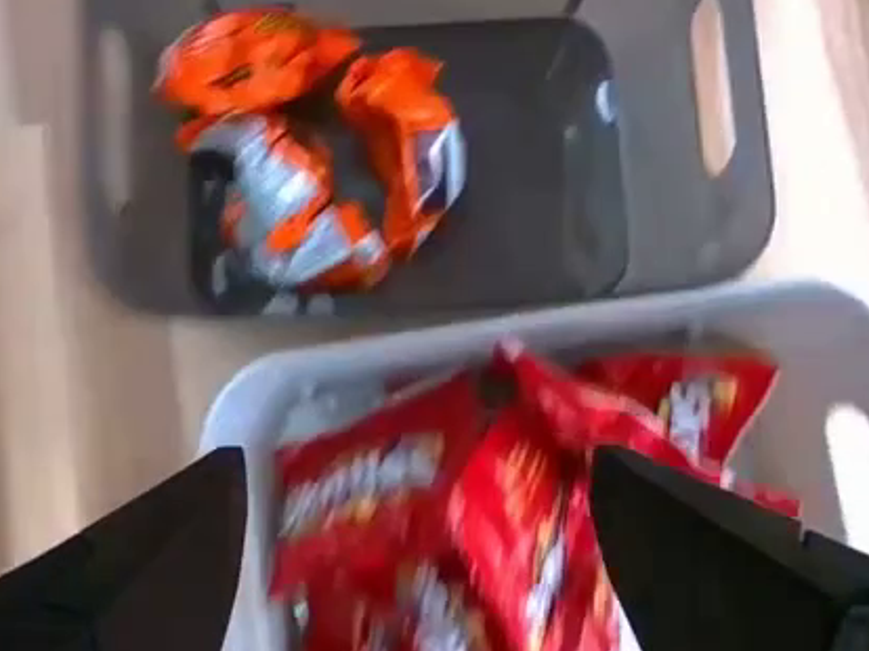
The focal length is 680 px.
How far does the TCP still need to travel forward to reach the level of the red candy packet seen at column 366, row 475?
A: 10 cm
B: 18 cm
A
The gripper needs to line up with the red candy packet seen at column 366, row 475; what side-to-side move does that take? Report lengths in cm. Round it.
left: 1 cm
In the wrist-mounted camera's frame, is an up or a down shift needed to point at the red candy packet seen at column 366, row 475?
A: up
B: down
B
